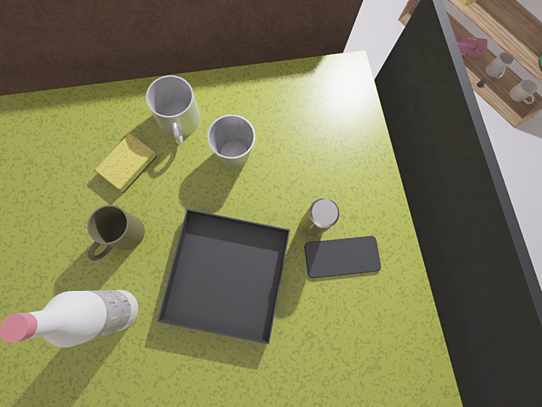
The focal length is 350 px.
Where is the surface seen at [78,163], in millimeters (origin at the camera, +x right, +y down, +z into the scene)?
(-408, -86, 736)

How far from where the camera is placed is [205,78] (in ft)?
2.618

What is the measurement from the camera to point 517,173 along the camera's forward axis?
5.280ft

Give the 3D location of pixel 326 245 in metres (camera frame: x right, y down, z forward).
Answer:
(0.115, 0.086, 0.713)

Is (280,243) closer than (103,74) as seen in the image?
Yes

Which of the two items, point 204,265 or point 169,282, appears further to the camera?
point 204,265

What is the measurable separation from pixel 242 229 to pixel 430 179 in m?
0.442

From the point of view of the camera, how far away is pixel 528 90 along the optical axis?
167.4 cm

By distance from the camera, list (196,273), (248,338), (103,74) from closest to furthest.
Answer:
(248,338) < (196,273) < (103,74)

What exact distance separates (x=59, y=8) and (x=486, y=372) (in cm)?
114.1

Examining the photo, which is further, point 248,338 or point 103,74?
point 103,74

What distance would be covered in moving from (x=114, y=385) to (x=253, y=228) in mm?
388

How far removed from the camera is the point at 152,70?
94.8cm

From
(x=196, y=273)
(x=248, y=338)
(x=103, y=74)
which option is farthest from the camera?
(x=103, y=74)

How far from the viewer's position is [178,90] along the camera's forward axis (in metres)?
0.739

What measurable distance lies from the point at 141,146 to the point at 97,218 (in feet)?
0.578

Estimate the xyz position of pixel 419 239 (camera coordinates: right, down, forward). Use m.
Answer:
(0.379, 0.092, 0.885)

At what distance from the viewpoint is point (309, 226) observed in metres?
0.635

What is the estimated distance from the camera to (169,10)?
2.499 feet

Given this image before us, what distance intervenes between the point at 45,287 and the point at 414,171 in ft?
2.786

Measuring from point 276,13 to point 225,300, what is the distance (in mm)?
665

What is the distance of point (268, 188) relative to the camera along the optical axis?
2.440 ft

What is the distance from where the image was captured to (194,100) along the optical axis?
0.693 meters
